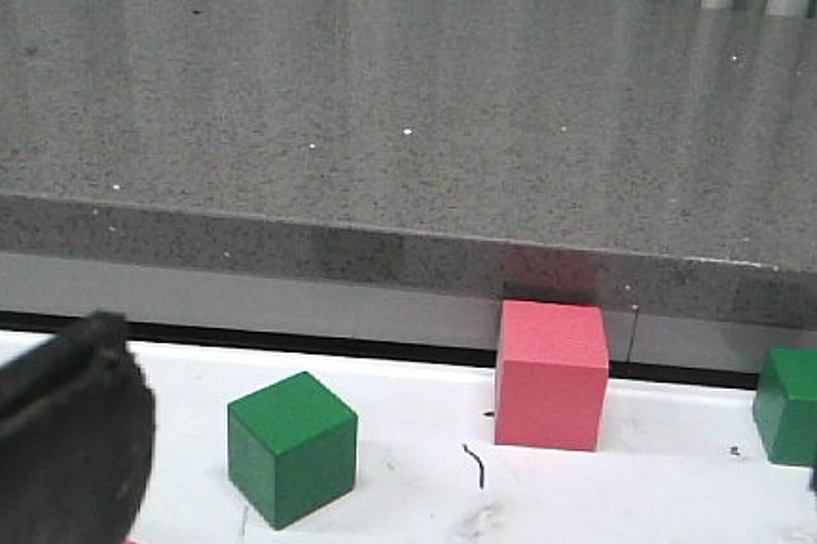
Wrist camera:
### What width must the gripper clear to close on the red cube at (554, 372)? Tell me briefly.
The red cube at (554, 372): about 0.063 metres.

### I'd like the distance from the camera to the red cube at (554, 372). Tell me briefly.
0.510 metres, roughly.

